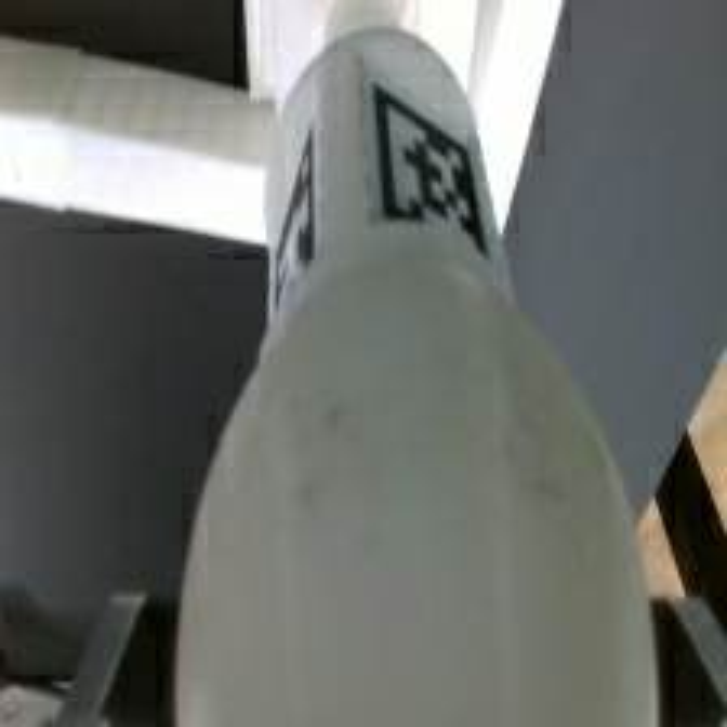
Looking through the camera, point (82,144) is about 19.8 cm away.
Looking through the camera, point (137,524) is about 33.8 cm away.
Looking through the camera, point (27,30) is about 20.9 cm away.
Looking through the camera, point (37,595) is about 35.9 cm away.
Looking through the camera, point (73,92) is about 20.2 cm away.
